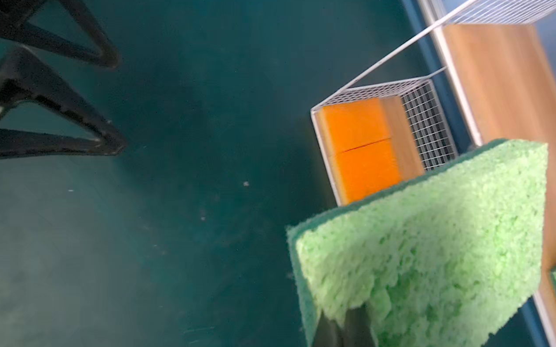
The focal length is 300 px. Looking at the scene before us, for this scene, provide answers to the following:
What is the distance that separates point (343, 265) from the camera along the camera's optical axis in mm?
80

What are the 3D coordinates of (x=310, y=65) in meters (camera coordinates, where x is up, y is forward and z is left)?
(0.164, 0.464, -0.055)

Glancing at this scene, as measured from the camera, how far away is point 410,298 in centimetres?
9.1

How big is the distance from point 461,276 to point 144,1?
17.26 inches

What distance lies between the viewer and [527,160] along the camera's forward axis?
0.107 m

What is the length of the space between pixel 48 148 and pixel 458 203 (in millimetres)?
220

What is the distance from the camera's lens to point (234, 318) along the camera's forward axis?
0.376 meters

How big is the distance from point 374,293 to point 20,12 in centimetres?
23.6

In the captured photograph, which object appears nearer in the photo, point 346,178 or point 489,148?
point 489,148

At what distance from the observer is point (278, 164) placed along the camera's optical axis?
0.421m

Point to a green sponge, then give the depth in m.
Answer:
[427, 269], 0.092 m

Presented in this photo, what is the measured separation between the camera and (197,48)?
40.5 cm

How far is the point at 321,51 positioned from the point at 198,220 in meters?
0.305

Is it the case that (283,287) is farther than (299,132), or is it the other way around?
(299,132)

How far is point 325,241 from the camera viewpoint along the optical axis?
81 mm

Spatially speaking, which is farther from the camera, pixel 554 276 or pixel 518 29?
pixel 518 29

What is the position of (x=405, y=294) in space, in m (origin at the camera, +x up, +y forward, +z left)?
(-0.035, 0.089, -0.040)

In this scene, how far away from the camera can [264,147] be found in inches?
16.45
